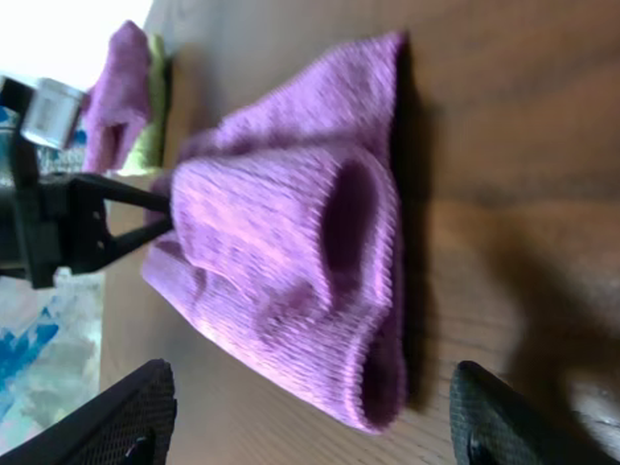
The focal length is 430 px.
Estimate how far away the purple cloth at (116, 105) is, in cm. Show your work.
Physical span: about 14.6 cm
Opposite edges: (116, 32), (116, 169)
Span in the image = 169 - 32 = 137 px
Distance from the camera = focal length * physical span / span in the image = 430 * 14.6 / 137 = 45.8 cm
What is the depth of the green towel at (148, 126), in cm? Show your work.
Physical span: about 12.7 cm
Opposite edges: (138, 174), (165, 57)
Span in the image = sqrt((165 - 138)^2 + (174 - 57)^2) = 120 px
Distance from the camera = focal length * physical span / span in the image = 430 * 12.7 / 120 = 45.5 cm
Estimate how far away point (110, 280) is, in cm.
84.6
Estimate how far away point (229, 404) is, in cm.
24.3
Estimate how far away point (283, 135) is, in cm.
19.5
